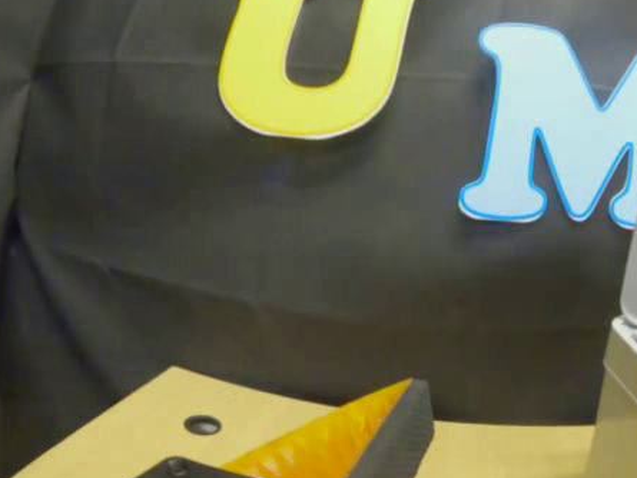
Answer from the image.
What's the range from the camera to the bin near <620, 464>? Reply in plain English. In camera coordinates, the bin near <620, 464> has a depth of 32.9 cm.
What's the range from the camera to pixel <258, 216>? Reply in plain English. In camera coordinates, pixel <258, 216> has a depth of 74.8 cm.
What's the range from the camera to pixel <181, 422>? Reply in plain English. In camera coordinates, pixel <181, 422> has a depth of 69.5 cm.
What's the range from the camera to pixel <600, 49>? Reply in plain English. In camera coordinates, pixel <600, 49> has a depth of 55.7 cm.
What's the range from the camera to pixel <325, 251>? Reply in plain English. In camera coordinates, pixel <325, 251> has a depth of 72.8 cm.
